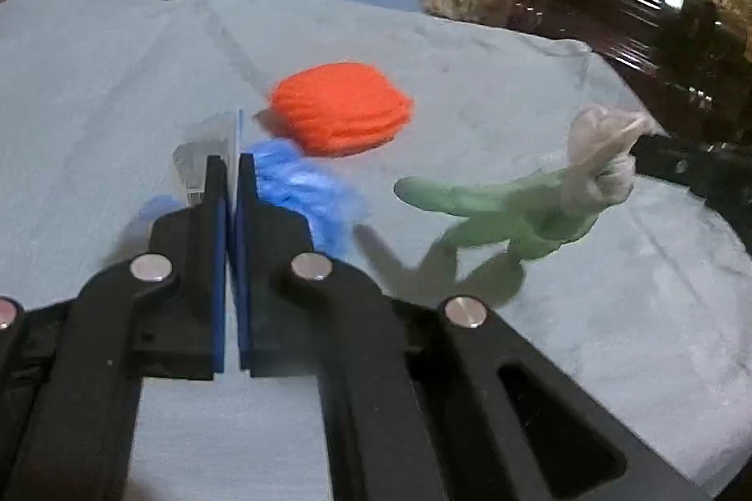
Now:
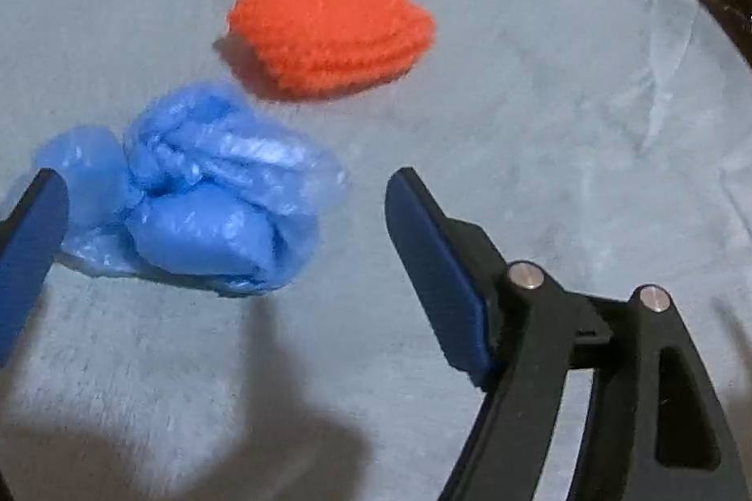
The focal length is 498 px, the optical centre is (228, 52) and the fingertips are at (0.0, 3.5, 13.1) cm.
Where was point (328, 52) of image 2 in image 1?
[343, 122]
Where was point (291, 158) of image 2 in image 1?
[337, 187]
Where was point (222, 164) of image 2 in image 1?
[297, 189]
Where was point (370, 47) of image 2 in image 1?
[370, 120]
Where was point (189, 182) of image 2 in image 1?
[278, 199]
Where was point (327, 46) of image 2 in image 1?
[342, 118]
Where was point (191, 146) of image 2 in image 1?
[277, 177]
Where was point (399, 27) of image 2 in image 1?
[390, 106]
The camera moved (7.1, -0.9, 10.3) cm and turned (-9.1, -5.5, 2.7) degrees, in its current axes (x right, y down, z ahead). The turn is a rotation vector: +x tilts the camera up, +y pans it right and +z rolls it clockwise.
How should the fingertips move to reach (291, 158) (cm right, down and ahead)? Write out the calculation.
Same point in image 1: (337, 187)
Lens distortion: small
With the camera's turn undone = (337, 187) rotated by (9.1, 5.5, -2.7) degrees = (389, 101)
Shift in x = 389 − 291 = 98 px
Pixels from centre = 389 − 228 = 161 px
Depth = (focal length × move right − pixels from centre × move ahead) / shift = (498 × 7.1 − 161 × 10.3) / 98 = (3535.8 − 1658.3) / 98 = 1877.5 / 98 = 19.2 cm
Right of the camera = (x − centre x) × depth / focal length = (291 − 228) × 19.2 / 498 = 2.4 cm
Down from the camera = (y − centre y) × depth / focal length = (158 − 52) × 19.2 / 498 = 4.1 cm
From the fingertips = (right, down, depth) − fingertips = (2.4, 4.1, 19.2) − (0.0, 3.5, 13.1) = (2.4, 0.6, 6.1) cm
Between the fingers? no
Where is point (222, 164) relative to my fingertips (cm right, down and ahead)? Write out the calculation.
Same point in image 1: (297, 189)
Lens distortion: small
With the camera's turn undone = (297, 189) rotated by (9.1, 5.5, -2.7) degrees = (348, 104)
Shift in x = 348 − 222 = 126 px
Pixels from centre = 348 − 228 = 120 px
Depth = (focal length × move right − pixels from centre × move ahead) / shift = (498 × 7.1 − 120 × 10.3) / 126 = (3535.8 − 1236) / 126 = 2299.8 / 126 = 18.3 cm
Right of the camera = (x − centre x) × depth / focal length = (222 − 228) × 18.3 / 498 = -0.2 cm
Down from the camera = (y − centre y) × depth / focal length = (164 − 52) × 18.3 / 498 = 4.1 cm
From the fingertips = (right, down, depth) − fingertips = (-0.2, 4.1, 18.3) − (0.0, 3.5, 13.1) = (-0.2, 0.6, 5.2) cm
Between the fingers? no
